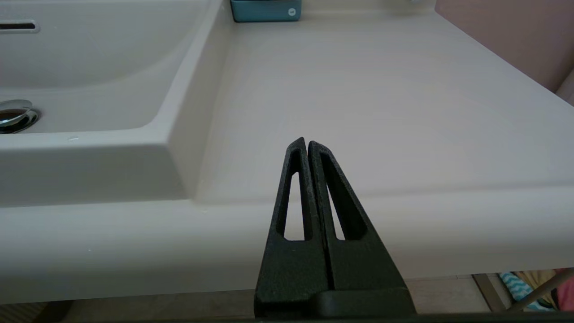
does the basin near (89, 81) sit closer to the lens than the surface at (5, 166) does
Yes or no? No
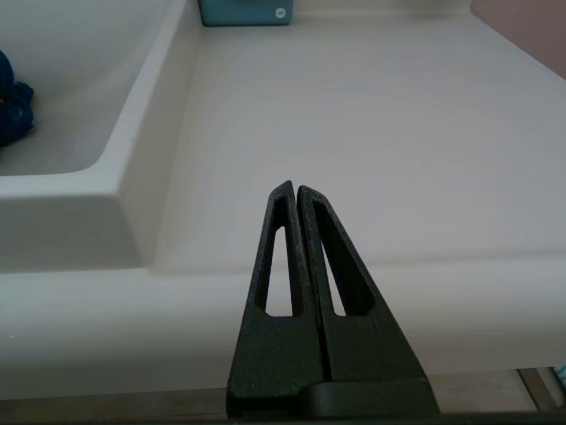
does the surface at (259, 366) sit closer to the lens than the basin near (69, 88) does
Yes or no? Yes
